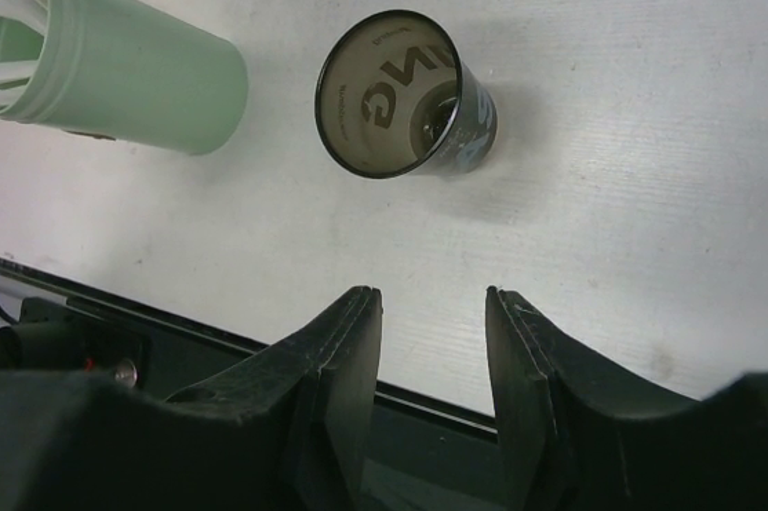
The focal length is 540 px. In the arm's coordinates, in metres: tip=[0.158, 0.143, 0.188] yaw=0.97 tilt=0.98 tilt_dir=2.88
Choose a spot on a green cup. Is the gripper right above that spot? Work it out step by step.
Green cup: at (126, 72)
Where the gripper would land: (572, 247)
Gap right in the image ≈ -0.275 m
Gap up in the image ≈ 0.115 m
Image right, in the arm's axes = (cos(yaw), sin(yaw)) = (cos(0.97), sin(0.97)) = (0.565, 0.825)
Image up, in the arm's axes = (-sin(yaw), cos(yaw)) = (-0.825, 0.565)
Move = gap right × image right + gap up × image up = -0.275 × (0.565, 0.825) + 0.115 × (-0.825, 0.565) = (-0.250, -0.162) m
Goal = tip + move = (0.158, 0.143) + (-0.250, -0.162) = (-0.092, -0.019) m
Length of the move = √((-0.250)² + (-0.162)²) = 0.298 m
Lined up (within 0.02 m)? 0.298 ≥ 0.02, so no
